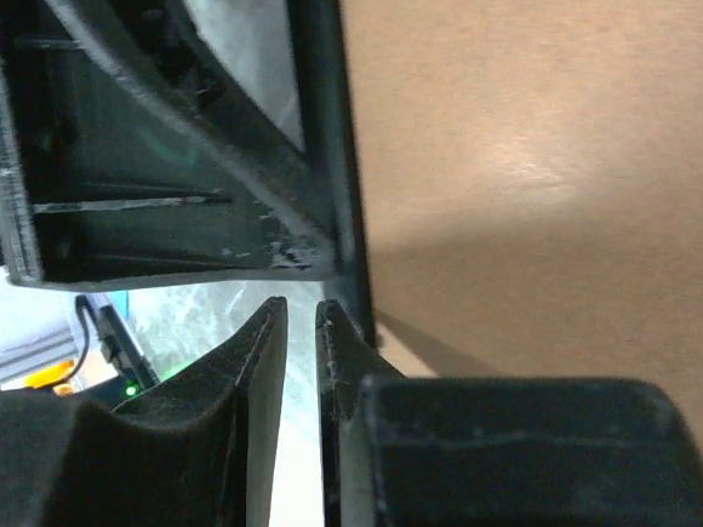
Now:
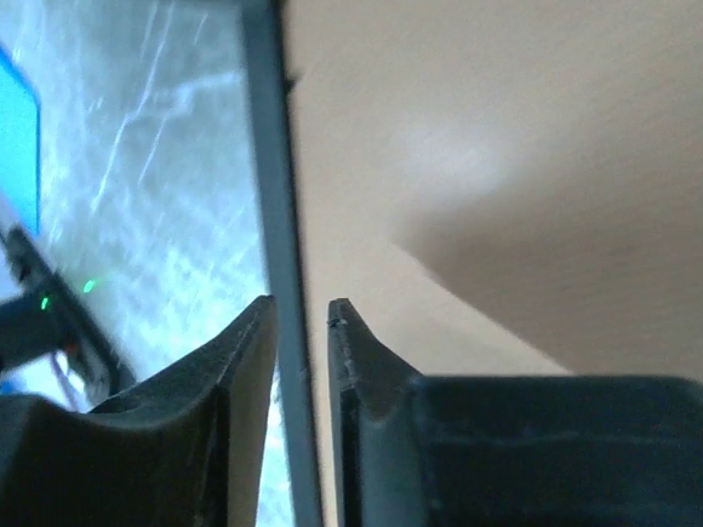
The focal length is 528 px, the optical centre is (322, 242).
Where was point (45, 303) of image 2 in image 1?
[131, 390]
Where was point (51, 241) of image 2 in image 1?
[139, 329]
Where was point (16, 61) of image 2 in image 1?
hidden
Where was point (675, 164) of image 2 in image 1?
out of view
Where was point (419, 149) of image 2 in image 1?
hidden
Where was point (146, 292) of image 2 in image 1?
hidden
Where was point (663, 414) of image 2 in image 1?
on the gripper
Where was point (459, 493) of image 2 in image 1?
on the gripper
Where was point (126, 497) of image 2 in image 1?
on the gripper
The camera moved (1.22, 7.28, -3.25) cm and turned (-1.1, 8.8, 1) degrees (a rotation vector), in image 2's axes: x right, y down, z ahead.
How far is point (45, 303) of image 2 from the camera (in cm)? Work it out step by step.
Same point in image 1: (131, 390)
Lens distortion: small
Corrected for the turn = (131, 390) rotated by (1.1, -8.8, -1) degrees = (37, 393)
Disparity in y = 393 − 303 = 90 px
Pixels from centre = 393 − 242 = 151 px
Depth = (focal length × move down − pixels from centre × move ahead) / disparity = (528 × 7.28 − 151 × (-3.25)) / 90 = (3843.84 − (-490.75)) / 90 = 4334.59 / 90 = 48.2 cm
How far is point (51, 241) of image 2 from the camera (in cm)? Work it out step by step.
Same point in image 1: (139, 329)
Lens distortion: small
Corrected for the turn = (139, 329) rotated by (1.1, -8.8, -1) degrees = (45, 328)
Disparity in y = 328 − 241 = 87 px
Pixels from centre = 328 − 242 = 86 px
Depth = (focal length × move down − pixels from centre × move ahead) / disparity = (528 × 7.28 − 86 × (-3.25)) / 87 = (3843.84 − (-279.5)) / 87 = 4123.34 / 87 = 47.4 cm
